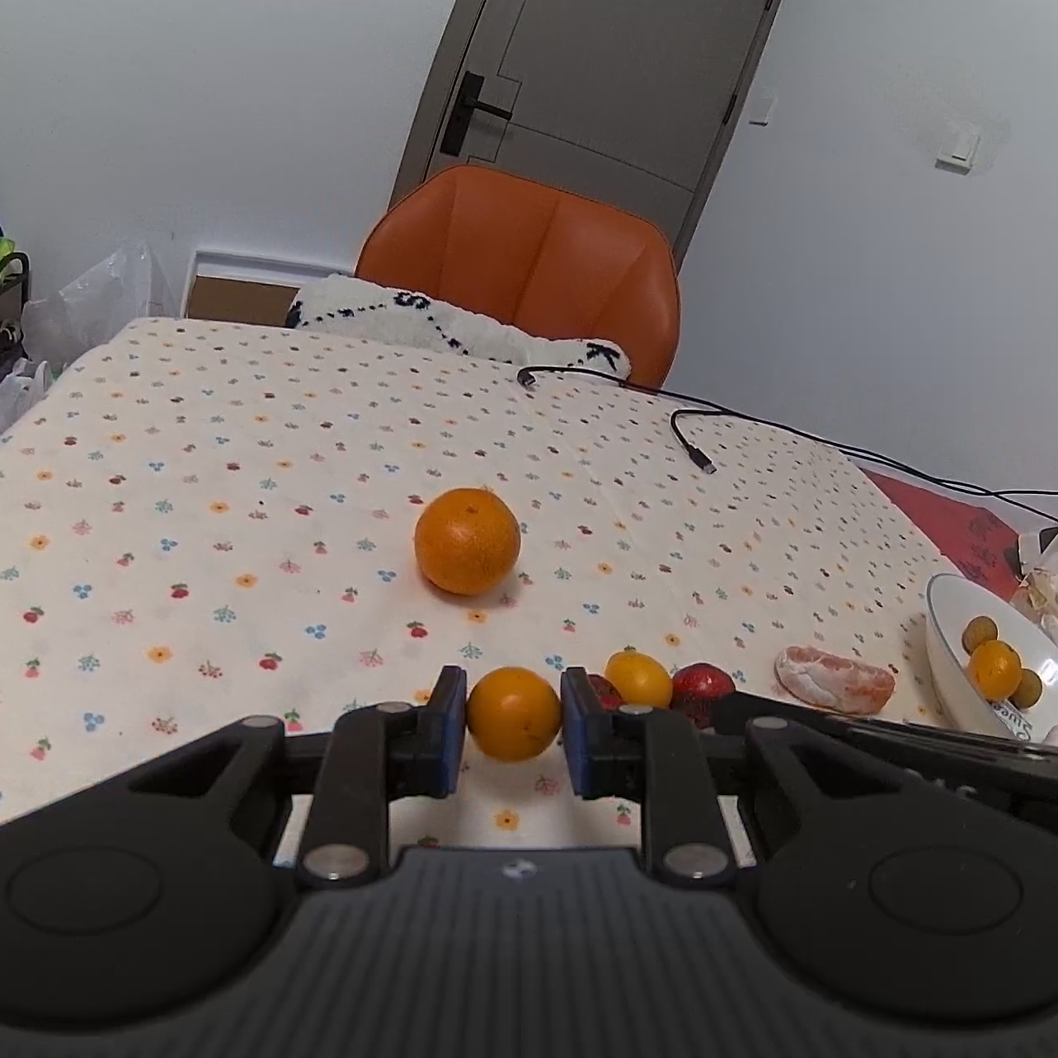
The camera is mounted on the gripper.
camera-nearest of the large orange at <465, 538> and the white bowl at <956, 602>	The large orange.
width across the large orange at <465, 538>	4.1 centimetres.
